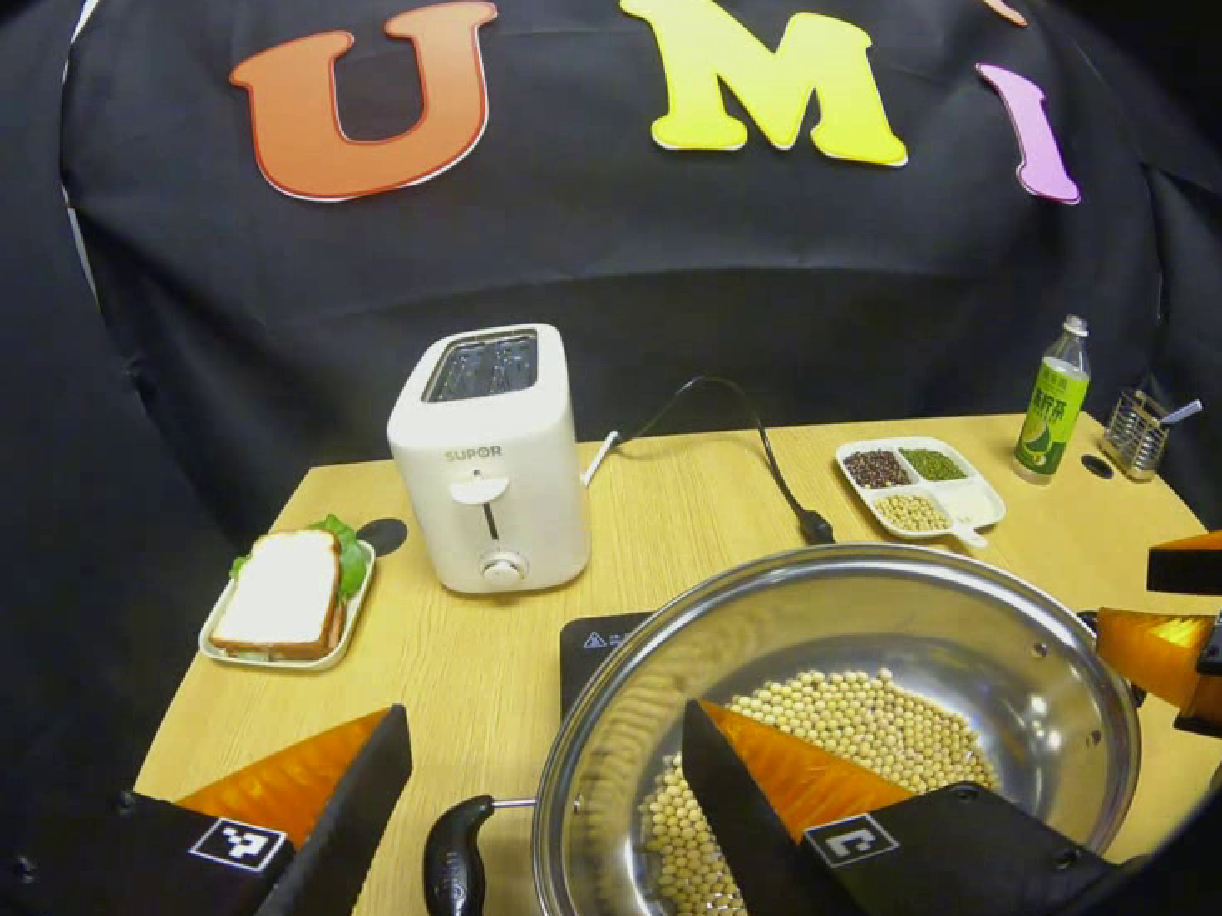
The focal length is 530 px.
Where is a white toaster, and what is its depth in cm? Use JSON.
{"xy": [481, 421], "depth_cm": 30.5}
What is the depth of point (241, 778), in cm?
8.9
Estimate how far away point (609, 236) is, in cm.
50.1
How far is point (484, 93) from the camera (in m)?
0.385
